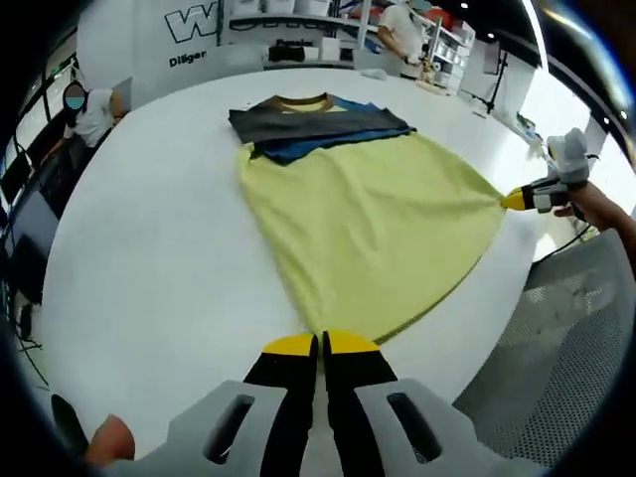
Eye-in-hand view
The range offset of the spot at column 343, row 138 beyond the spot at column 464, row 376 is 7.0 inches.
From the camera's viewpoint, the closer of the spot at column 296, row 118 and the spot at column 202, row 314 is the spot at column 202, row 314.
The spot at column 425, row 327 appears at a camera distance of 5.6 inches.
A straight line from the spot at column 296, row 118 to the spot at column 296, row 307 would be 12.2 inches long.
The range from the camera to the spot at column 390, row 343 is 5.2 inches.
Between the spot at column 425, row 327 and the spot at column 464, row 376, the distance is 2.4 inches.
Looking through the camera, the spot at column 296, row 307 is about 5.7 inches away.
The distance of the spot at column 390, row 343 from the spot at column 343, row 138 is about 10.9 inches.
